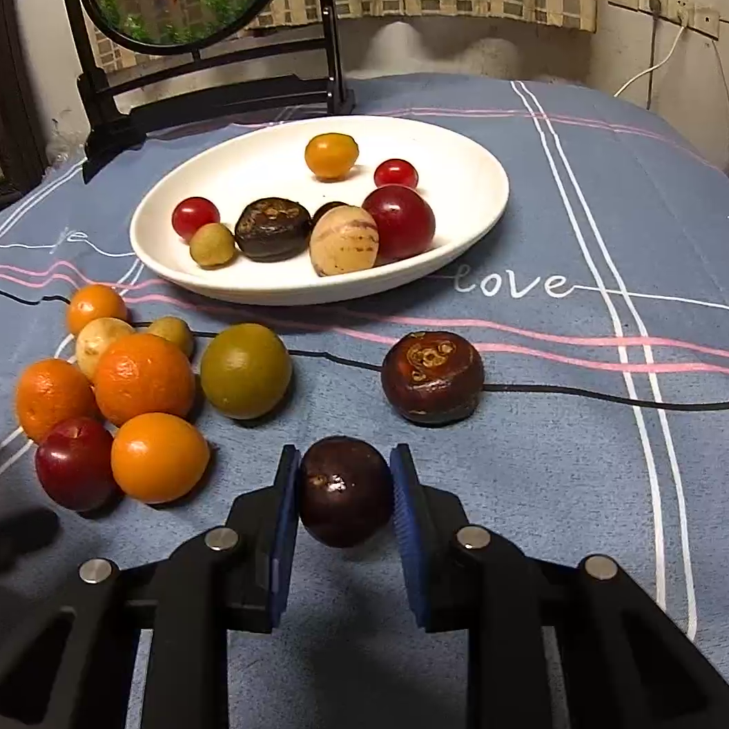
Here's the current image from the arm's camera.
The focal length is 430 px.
### Work out how far the pale striped fruit at pixel <344, 240> is from the camera's viewpoint.
Its depth is about 19 centimeters.

### How wide do my fingers need to spread to hold the brown fruit at pixel <431, 377>?
I'd estimate 4 centimeters.

### The brown fruit at pixel <431, 377> is how far from the camera?
I'd estimate 16 centimeters.

### Depth-wise, which is further back, the dark plum or the white plate?
Probably the white plate.

### What's the z-distance of the blue cloth from the camera?
I'd say 13 centimeters.

